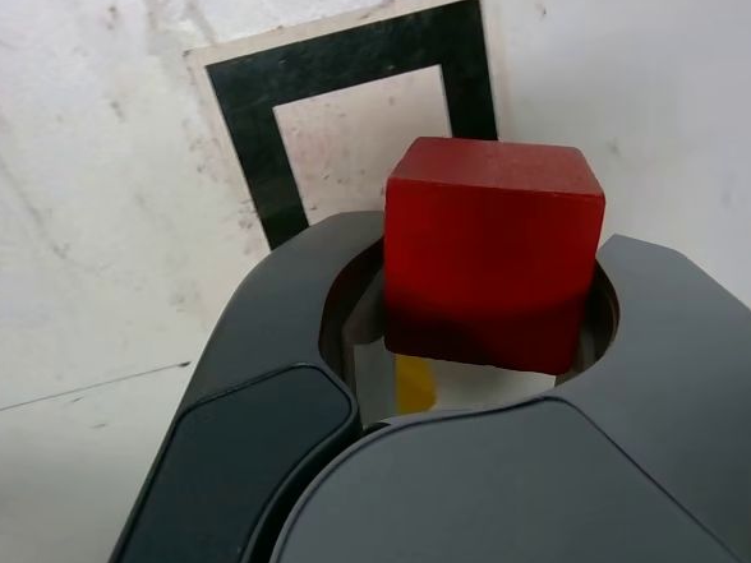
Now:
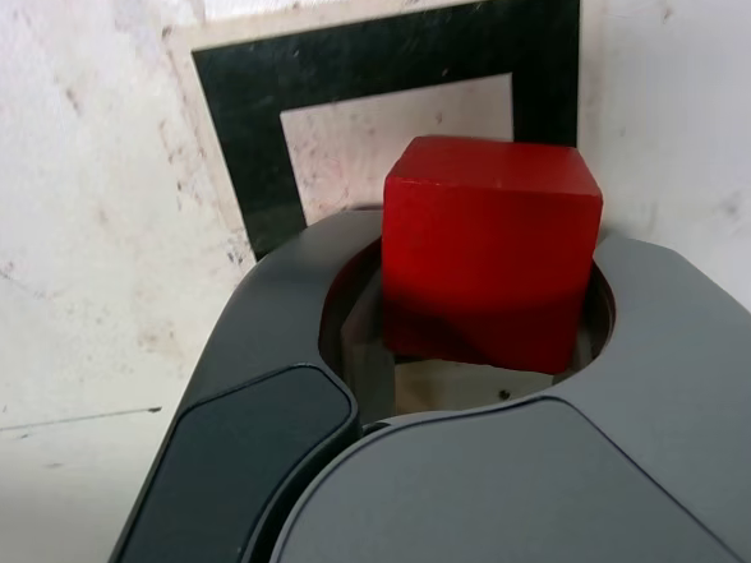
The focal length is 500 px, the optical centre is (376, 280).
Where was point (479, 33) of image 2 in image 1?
[413, 37]
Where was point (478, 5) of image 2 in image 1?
[410, 16]
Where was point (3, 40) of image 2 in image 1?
[66, 69]
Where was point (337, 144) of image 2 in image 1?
[317, 127]
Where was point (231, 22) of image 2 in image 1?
[233, 42]
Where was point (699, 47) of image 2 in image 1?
[570, 35]
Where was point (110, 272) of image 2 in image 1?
[146, 245]
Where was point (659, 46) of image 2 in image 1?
[542, 36]
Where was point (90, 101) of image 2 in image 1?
[130, 109]
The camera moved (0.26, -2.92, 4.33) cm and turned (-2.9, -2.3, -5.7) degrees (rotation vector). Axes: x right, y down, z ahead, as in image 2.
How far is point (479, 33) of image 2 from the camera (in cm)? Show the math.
Same point in image 1: (413, 37)
Lens distortion: small
With the camera's turn undone = (413, 37) rotated by (2.9, 2.3, 5.7) degrees = (461, 10)
Shift in y = 10 − 33 = -23 px
Pixels from centre = 10 − 280 = -270 px
Depth = (focal length × move down − pixels from centre × move ahead) ÷ shift = (500 × (-2.92) − (-270) × 4.33) ÷ (-23) = (-1460 − (-1169.1)) ÷ (-23) = -290.9 ÷ (-23) = 12.6 cm
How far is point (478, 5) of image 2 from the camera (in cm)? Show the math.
Same point in image 1: (410, 16)
Lens distortion: small
With the camera's turn undone = (410, 16) rotated by (2.9, 2.3, 5.7) degrees = (460, -13)
Shift in x = 460 − 478 = -18 px
Pixels from centre = 460 − 376 = 84 px
Depth = (focal length × move right − pixels from centre × move ahead) ÷ shift = (500 × 0.26 − 84 × 4.33) ÷ (-18) = (130 − 363.72) ÷ (-18) = -233.72 ÷ (-18) = 13.0 cm
